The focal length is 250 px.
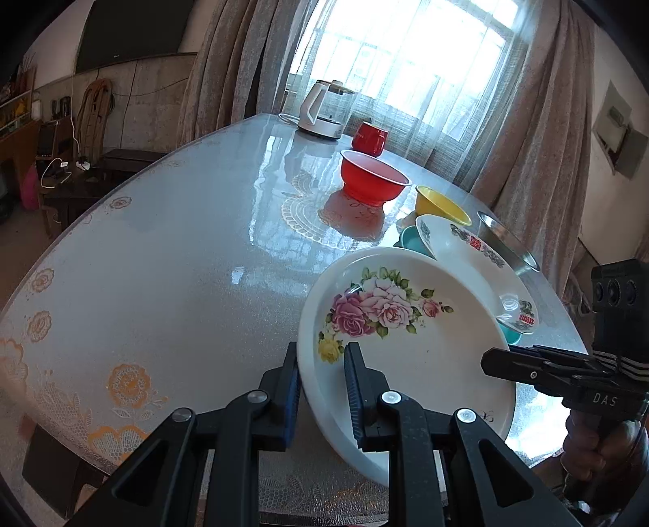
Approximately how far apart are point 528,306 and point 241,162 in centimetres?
45.1

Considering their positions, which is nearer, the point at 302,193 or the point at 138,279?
the point at 138,279

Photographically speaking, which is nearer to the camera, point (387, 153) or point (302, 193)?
point (302, 193)

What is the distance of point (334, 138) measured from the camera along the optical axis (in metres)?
0.631

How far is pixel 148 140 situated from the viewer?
3.365 ft

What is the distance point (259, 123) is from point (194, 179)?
438mm

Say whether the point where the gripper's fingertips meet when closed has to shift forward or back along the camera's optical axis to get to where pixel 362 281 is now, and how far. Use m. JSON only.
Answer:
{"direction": "forward", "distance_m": 0.027}

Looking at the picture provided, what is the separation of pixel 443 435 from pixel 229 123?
4.158ft

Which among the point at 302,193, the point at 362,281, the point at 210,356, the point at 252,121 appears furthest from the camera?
the point at 252,121

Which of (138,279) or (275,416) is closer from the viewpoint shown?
(275,416)

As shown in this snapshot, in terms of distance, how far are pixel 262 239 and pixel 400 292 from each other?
0.127 meters

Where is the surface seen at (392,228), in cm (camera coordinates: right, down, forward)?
(9.4, -7.3, 32.1)

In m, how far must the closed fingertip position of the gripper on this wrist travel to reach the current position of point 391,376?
0.047

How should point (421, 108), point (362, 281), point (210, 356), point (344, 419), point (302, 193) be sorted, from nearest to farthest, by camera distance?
point (344, 419) → point (210, 356) → point (362, 281) → point (302, 193) → point (421, 108)

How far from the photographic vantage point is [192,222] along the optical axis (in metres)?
0.203

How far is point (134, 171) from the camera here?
862 millimetres

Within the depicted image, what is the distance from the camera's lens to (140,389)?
0.322 ft

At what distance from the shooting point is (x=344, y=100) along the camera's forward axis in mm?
915

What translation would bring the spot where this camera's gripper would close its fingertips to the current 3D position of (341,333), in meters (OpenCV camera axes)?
(0.011, -0.006, 0.009)

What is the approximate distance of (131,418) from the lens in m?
0.085

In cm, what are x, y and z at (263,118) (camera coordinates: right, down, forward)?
(-18.6, -52.1, 64.8)

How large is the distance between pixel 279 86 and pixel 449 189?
831mm

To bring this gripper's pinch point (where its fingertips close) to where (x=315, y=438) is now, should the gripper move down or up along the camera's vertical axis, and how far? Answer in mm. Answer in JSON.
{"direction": "down", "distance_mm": 49}

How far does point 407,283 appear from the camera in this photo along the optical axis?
6.70 inches

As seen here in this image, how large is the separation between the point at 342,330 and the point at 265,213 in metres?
0.163

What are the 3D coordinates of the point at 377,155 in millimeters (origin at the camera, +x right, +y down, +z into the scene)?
(155, -361, 626)

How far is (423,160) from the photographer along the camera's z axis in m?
1.080
